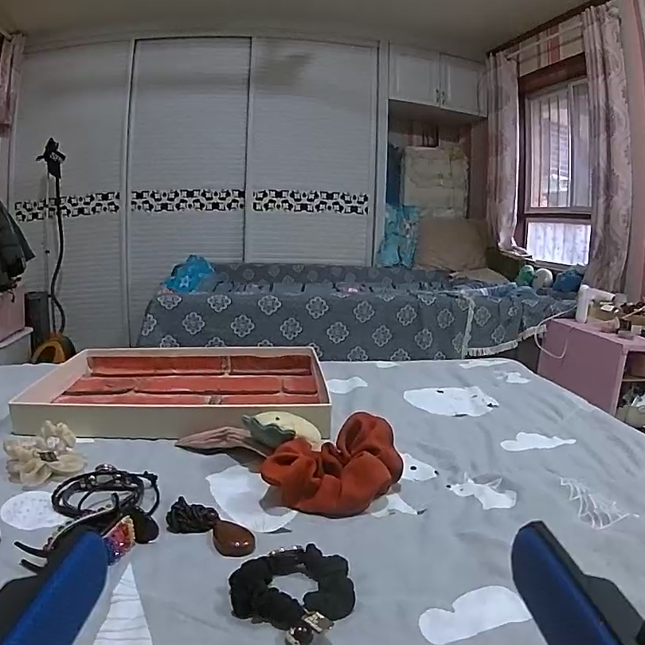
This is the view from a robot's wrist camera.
For someone facing the camera, would it be right to tell them the cream flower scrunchie located at (37, 457) is on their right compared to the rust scrunchie located at (333, 468)?
yes

Would a gripper entering from the left border of the photo reach the cream flower scrunchie located at (37, 457) sooner than one entering from the right border?
yes

